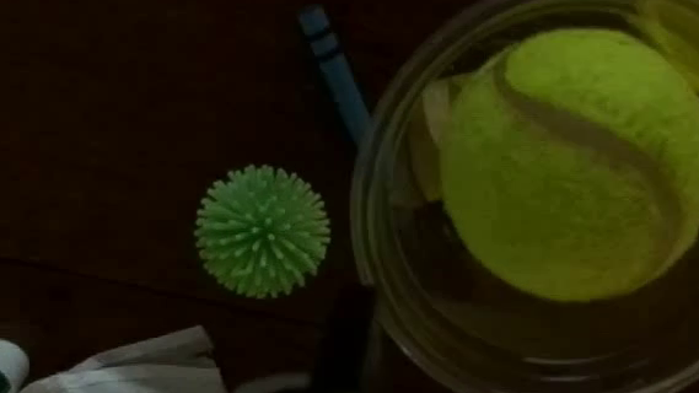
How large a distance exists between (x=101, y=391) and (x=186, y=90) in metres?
0.102

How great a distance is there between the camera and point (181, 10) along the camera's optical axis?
27.4 cm

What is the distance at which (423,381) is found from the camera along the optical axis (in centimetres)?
31.6

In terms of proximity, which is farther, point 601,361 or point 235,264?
point 235,264

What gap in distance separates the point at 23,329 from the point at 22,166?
2.18 inches

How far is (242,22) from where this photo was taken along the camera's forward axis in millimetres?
275

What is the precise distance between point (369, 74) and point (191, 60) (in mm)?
53

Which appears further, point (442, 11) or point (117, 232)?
point (117, 232)

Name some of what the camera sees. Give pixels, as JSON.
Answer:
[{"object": "green ball", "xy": [577, 163]}, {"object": "clear cup", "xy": [569, 370]}]

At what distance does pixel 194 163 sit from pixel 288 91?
0.122 feet

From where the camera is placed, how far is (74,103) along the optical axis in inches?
11.12

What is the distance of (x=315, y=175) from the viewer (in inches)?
11.43

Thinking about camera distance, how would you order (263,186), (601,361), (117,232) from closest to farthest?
(601,361), (263,186), (117,232)

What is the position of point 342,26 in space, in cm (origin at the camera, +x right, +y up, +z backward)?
(-0.2, 5.2, -27.5)

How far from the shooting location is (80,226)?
0.295 metres

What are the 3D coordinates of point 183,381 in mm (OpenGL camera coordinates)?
(-54, -62, -308)

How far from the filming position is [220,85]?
28.1cm

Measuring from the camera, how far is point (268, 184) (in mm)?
272
